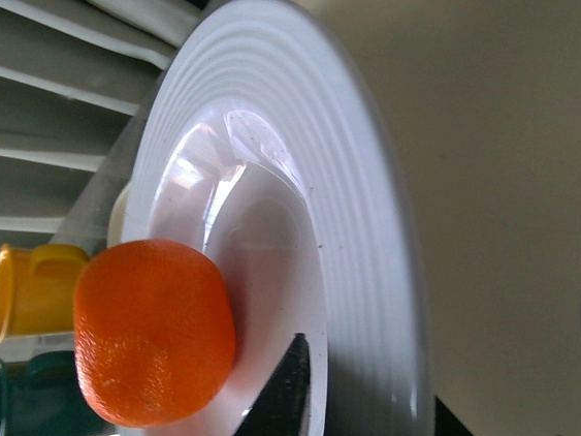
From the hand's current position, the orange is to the left.
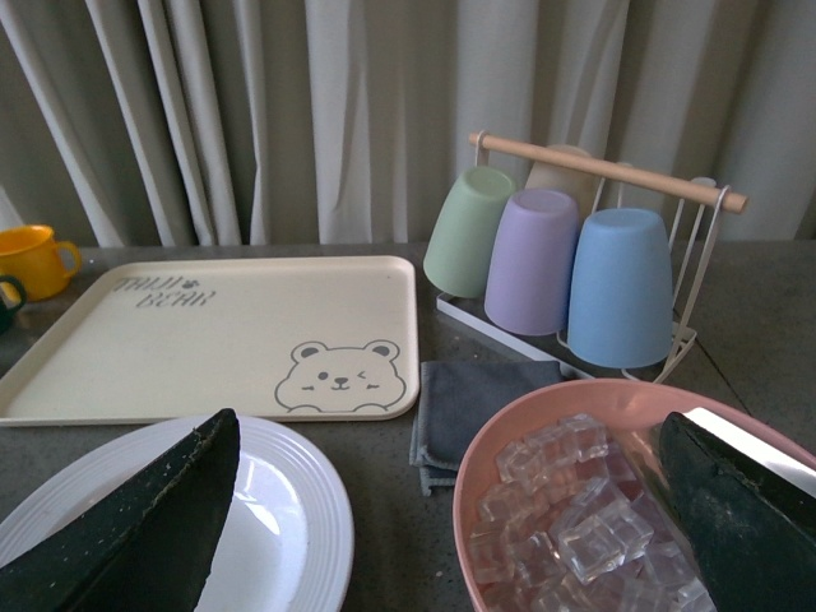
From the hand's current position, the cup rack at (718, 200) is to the right.
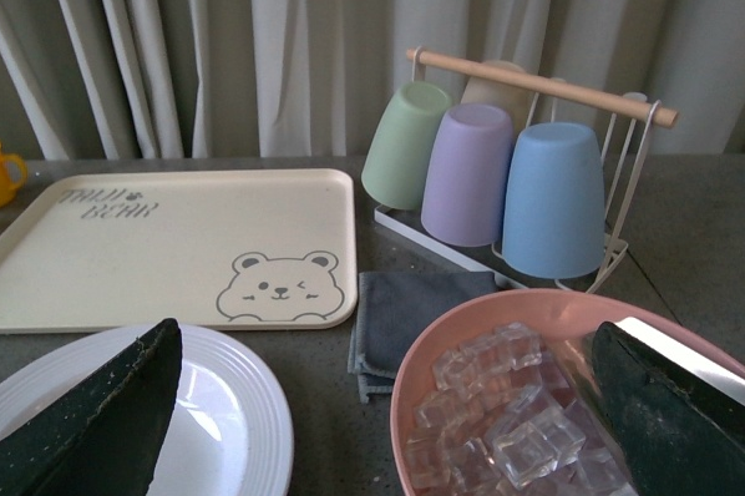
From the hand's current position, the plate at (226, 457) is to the left.
